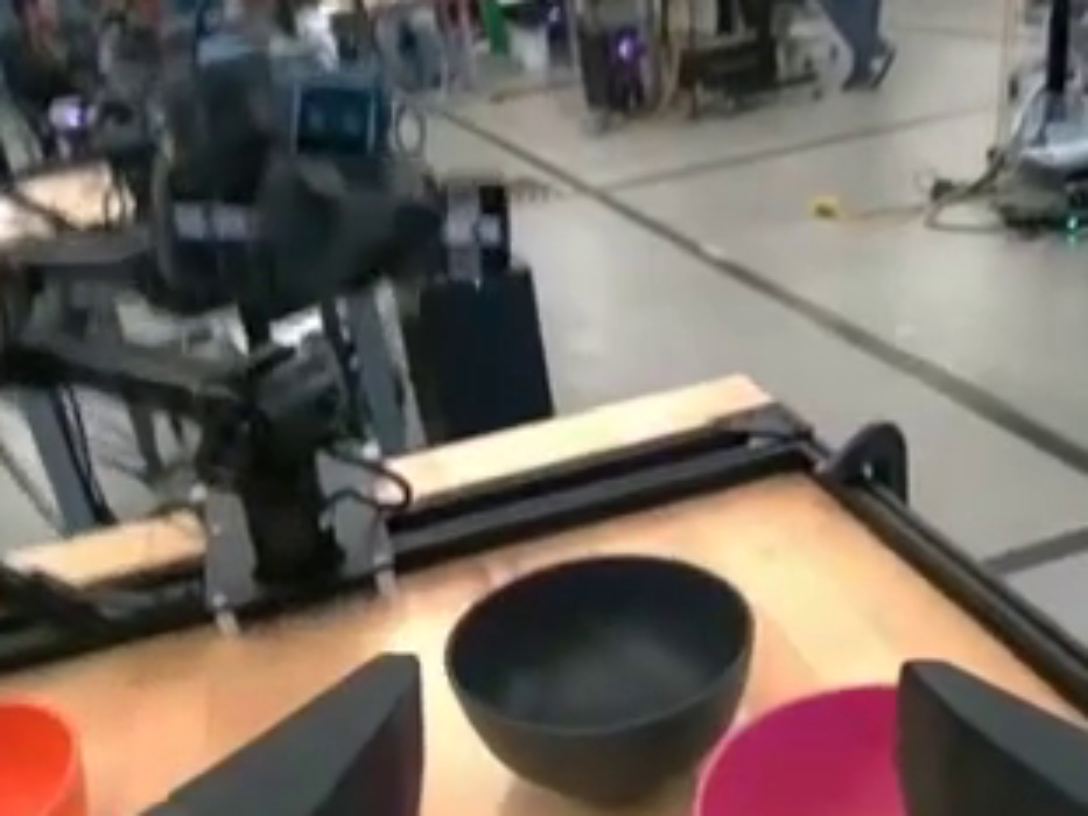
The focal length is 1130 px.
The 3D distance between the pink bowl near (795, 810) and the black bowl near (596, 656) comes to 0.162 meters.
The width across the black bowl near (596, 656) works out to 0.144 meters.
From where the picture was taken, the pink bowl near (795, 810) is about 0.480 meters away.
